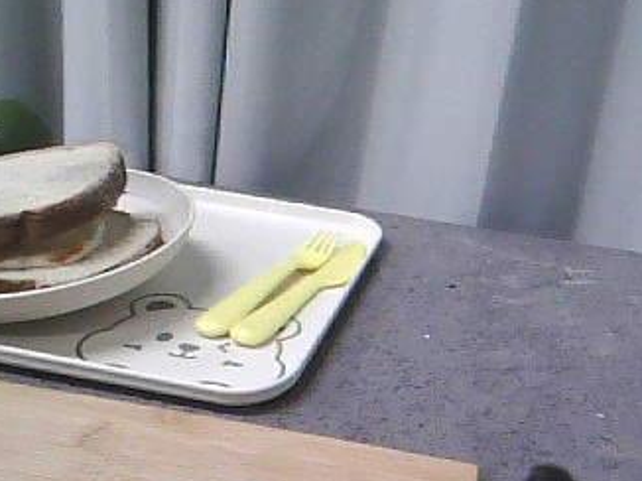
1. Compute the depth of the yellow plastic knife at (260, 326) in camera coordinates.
55.8 cm
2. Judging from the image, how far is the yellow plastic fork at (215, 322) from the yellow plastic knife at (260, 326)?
2.6 cm
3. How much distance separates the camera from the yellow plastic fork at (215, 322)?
55.8 cm
